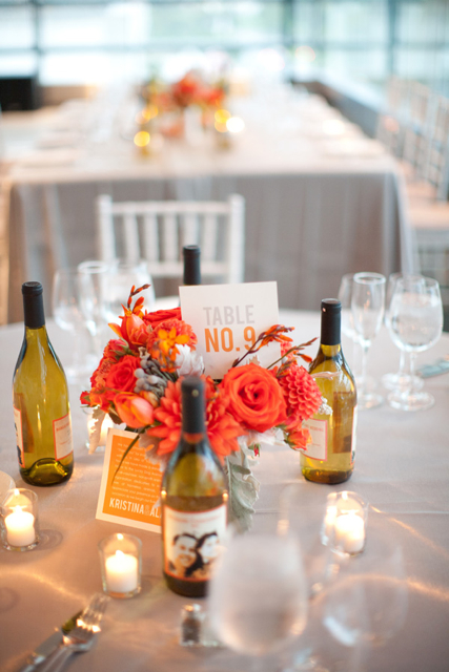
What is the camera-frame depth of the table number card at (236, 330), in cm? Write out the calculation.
Edge pixels: (181, 317), (278, 317)
Physical size parallel to the image plane ~ 12.4 cm
Apparent size = 278 - 181 = 97 px
Focal length ~ 650 px
Distance from the camera = focal length * physical size / apparent size = 650 * 12.4 / 97 = 83.1 cm
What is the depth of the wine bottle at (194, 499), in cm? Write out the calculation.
Edge pixels: (194, 375), (194, 597)
Physical size parallel to the image plane ~ 23.2 cm
Apparent size = 597 - 375 = 222 px
Distance from the camera = focal length * physical size / apparent size = 650 * 23.2 / 222 = 67.9 cm
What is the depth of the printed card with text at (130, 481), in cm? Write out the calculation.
Edge pixels: (129, 431), (129, 526)
Physical size parallel to the image plane ~ 12.4 cm
Apparent size = 526 - 431 = 95 px
Distance from the camera = focal length * physical size / apparent size = 650 * 12.4 / 95 = 84.8 cm
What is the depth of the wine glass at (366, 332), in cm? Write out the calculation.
Edge pixels: (369, 271), (365, 409)
Physical size parallel to the image plane ~ 24.9 cm
Apparent size = sqrt((369 - 365)**2 + (409 - 271)**2) = 138 px
Distance from the camera = focal length * physical size / apparent size = 650 * 24.9 / 138 = 117.3 cm
